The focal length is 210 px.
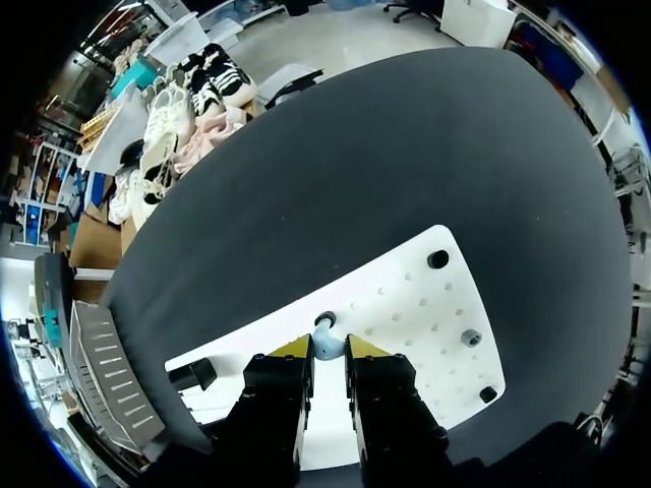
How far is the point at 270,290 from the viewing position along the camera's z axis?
15.2 centimetres

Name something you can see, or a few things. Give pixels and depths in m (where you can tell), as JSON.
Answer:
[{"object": "earbud", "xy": [324, 338]}, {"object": "white board", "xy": [427, 305], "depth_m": 0.125}]

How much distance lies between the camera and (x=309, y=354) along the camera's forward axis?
3.55 inches

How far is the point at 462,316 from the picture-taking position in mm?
120

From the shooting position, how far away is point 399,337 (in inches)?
4.99

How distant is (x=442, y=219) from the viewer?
134mm

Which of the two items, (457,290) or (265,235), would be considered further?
(265,235)

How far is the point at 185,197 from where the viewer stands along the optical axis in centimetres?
17.6

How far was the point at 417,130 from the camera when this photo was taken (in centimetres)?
14.1

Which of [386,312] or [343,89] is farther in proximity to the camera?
[343,89]

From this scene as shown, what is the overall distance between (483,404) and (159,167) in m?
0.716

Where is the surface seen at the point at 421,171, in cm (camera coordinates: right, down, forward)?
(6.7, -6.2, 13.9)

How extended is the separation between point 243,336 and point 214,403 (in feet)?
0.307

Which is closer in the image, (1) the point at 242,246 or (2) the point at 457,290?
(2) the point at 457,290

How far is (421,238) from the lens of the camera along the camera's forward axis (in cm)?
12.9

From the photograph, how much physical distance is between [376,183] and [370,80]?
0.378ft

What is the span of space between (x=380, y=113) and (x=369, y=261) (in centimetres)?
12.4

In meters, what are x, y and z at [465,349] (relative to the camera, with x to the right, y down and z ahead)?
(0.094, 0.066, 0.118)
